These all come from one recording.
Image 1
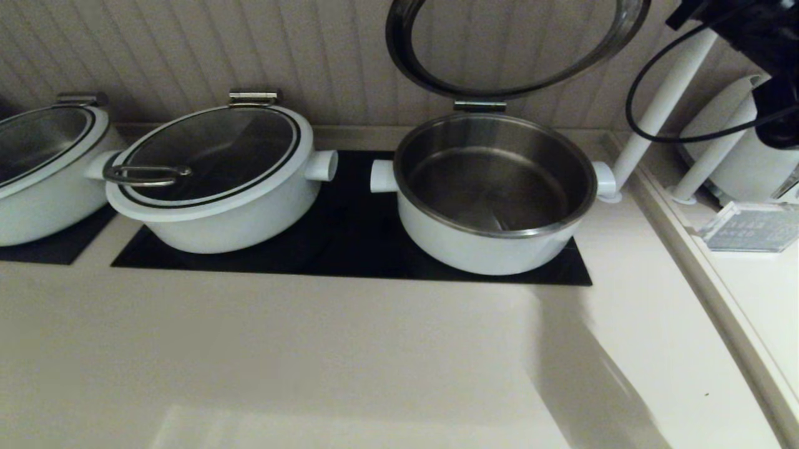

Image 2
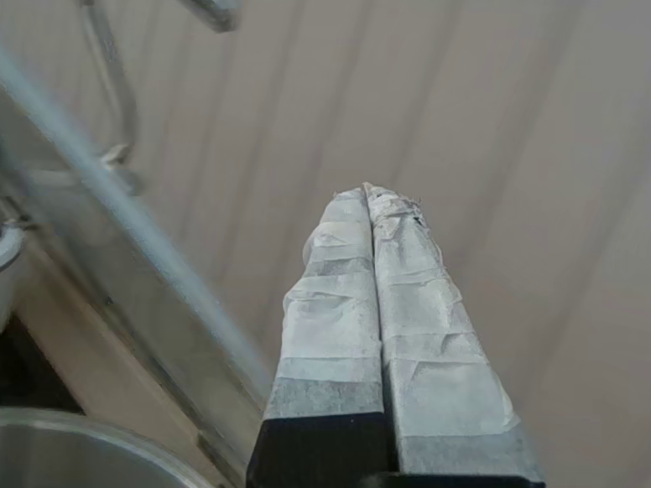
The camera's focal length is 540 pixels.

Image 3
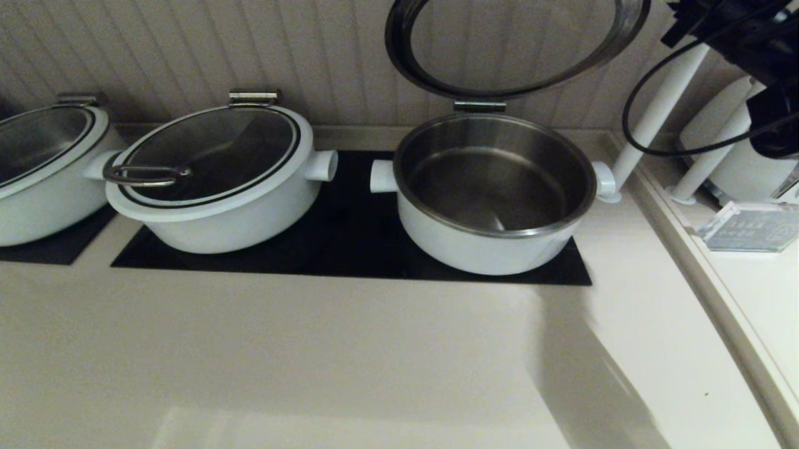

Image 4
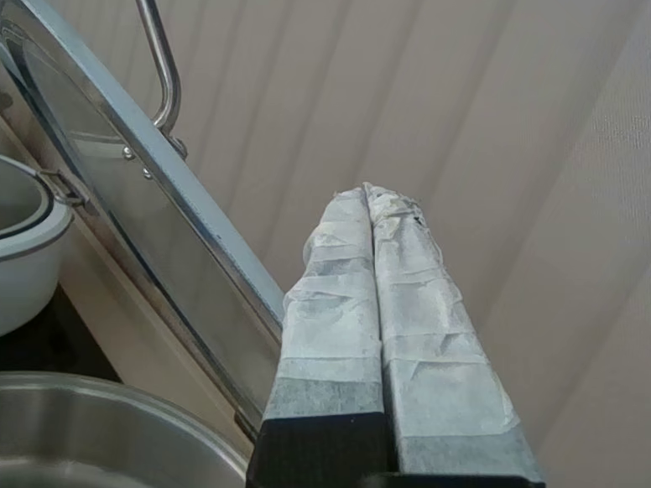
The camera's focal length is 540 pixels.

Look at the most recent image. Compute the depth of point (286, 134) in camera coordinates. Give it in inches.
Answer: Looks like 19.5 inches.
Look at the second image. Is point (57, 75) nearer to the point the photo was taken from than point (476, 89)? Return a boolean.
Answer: false
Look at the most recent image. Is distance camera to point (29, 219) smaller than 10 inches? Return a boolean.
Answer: false
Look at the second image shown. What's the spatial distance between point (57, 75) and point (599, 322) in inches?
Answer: Roughly 28.1 inches in a straight line.
